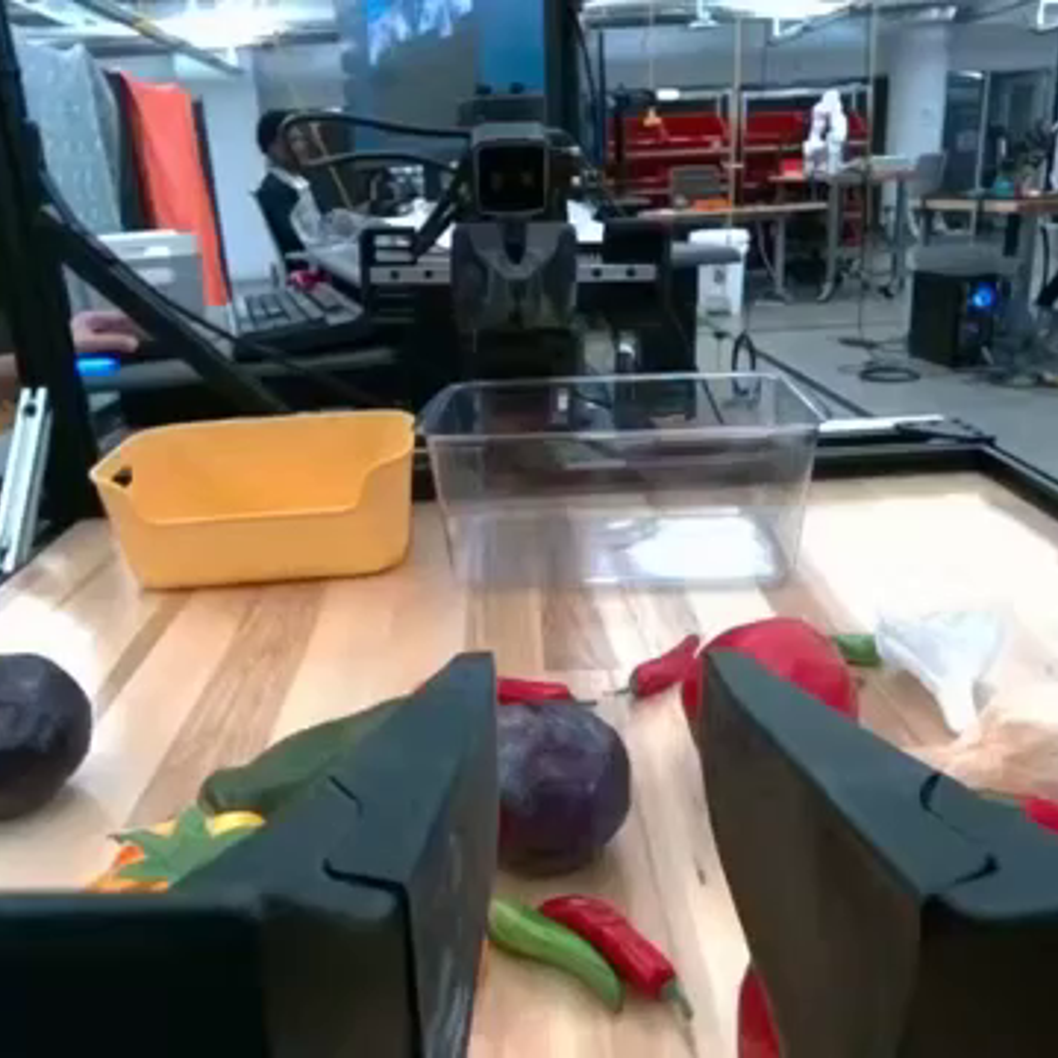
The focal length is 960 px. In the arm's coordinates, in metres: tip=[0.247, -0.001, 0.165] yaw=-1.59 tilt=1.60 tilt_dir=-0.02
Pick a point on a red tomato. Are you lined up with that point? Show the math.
Red tomato: pixel (780, 642)
Going straight down, the gripper lands: below the picture
Gap right in the picture ≈ 0.089 m
Gap up in the picture ≈ 0.236 m
Picture right, in the arm's axes = (cos(yaw), sin(yaw)) = (cos(-1.59), sin(-1.59)) = (-0.019, -1.000)
Picture up, in the arm's axes = (-sin(yaw), cos(yaw)) = (1.000, -0.019)
Move = gap right × picture right + gap up × picture up = 0.089 × (-0.019, -1.000) + 0.236 × (1.000, -0.019) = (0.234, -0.093) m
Target = tip + move = (0.247, -0.001) + (0.234, -0.093) = (0.481, -0.094) m
Length of the move = √(0.234² + (-0.093)²) = 0.252 m
Lined up (within 0.02 m)? 0.252 ≥ 0.02, so no
